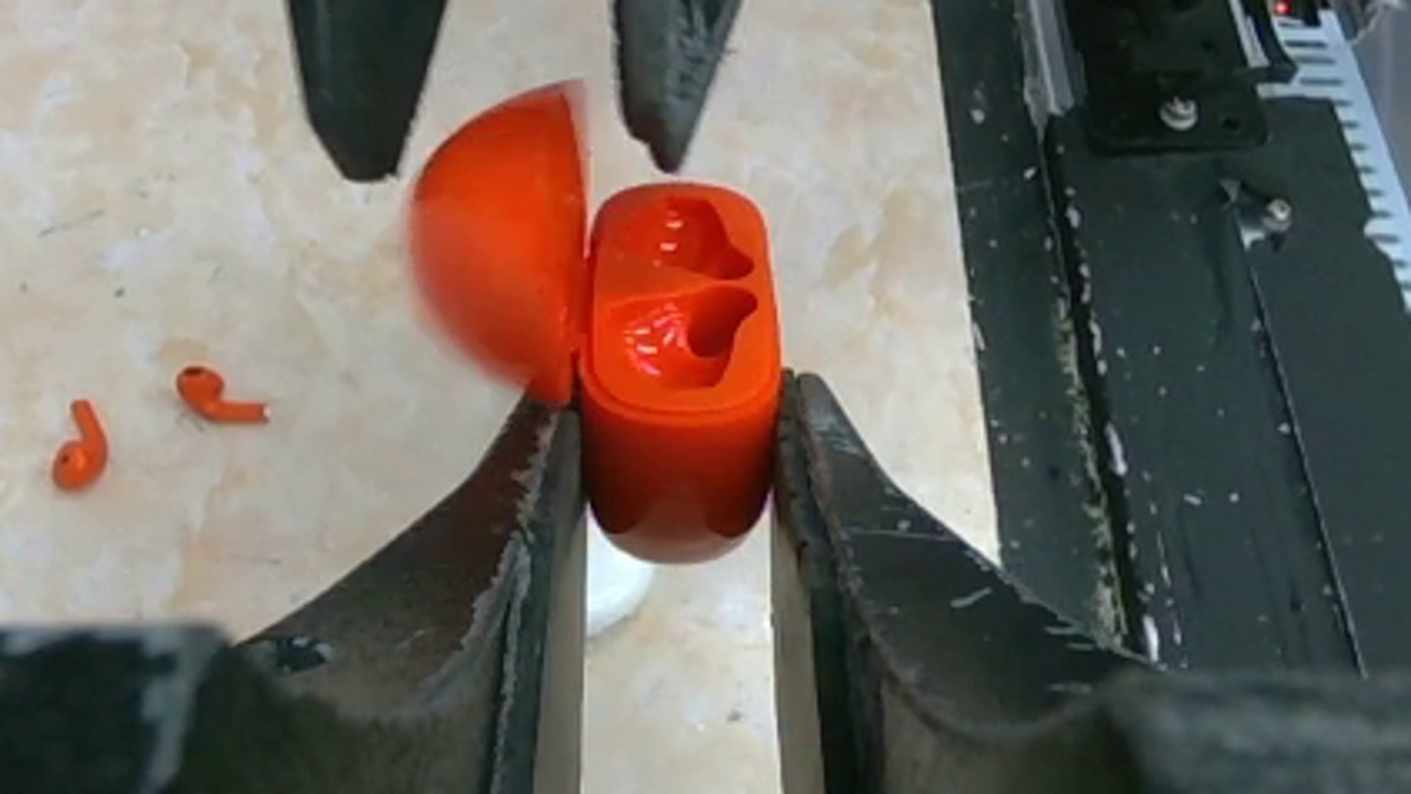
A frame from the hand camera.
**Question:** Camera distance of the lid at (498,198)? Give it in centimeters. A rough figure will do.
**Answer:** That's 13 cm.

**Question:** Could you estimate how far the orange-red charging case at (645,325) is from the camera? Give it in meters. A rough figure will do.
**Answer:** 0.13 m, roughly.

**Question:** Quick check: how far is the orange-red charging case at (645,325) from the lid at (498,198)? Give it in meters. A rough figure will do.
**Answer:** About 0.02 m, straight-line.

